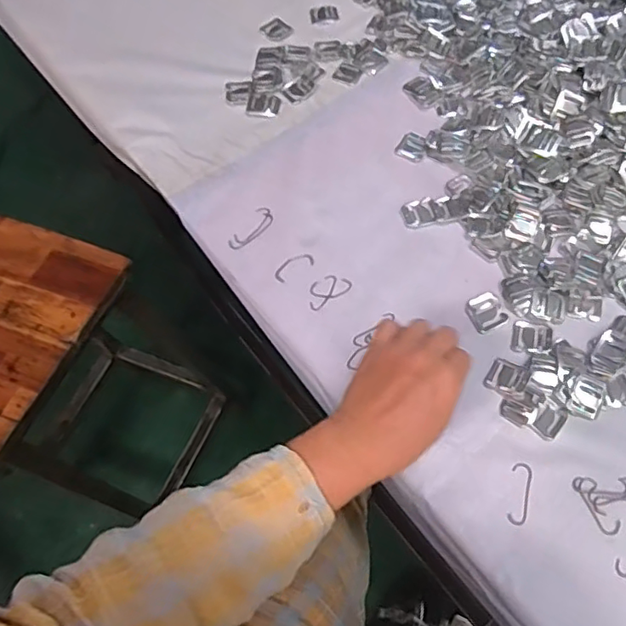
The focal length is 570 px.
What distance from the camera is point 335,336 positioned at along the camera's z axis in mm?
520

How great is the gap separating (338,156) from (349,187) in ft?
0.148

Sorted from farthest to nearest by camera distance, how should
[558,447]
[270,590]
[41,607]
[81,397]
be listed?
[81,397], [558,447], [270,590], [41,607]

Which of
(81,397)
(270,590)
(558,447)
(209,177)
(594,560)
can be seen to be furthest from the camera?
(81,397)

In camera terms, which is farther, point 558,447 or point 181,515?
point 558,447

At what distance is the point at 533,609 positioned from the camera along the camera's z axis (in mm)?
395

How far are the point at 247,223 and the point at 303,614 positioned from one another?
0.384 m

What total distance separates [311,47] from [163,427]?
909 millimetres

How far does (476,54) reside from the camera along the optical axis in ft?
2.065

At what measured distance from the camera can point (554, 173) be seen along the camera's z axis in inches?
21.33

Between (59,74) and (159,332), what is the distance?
0.681m

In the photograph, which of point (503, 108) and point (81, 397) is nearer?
point (503, 108)

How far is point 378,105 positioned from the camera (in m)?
0.637

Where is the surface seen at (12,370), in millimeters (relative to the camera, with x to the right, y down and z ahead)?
(-347, 69, 736)

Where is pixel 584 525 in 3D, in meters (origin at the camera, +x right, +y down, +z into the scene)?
(0.212, 0.166, 0.411)

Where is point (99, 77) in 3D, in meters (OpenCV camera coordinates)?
(-0.243, -0.276, 0.721)

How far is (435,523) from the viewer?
434mm

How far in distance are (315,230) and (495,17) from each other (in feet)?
1.141

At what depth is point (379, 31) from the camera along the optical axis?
680mm

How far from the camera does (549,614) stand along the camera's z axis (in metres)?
0.393

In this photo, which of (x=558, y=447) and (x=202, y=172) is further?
(x=202, y=172)

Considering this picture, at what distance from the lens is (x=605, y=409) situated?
1.464ft

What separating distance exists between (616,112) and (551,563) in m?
0.426
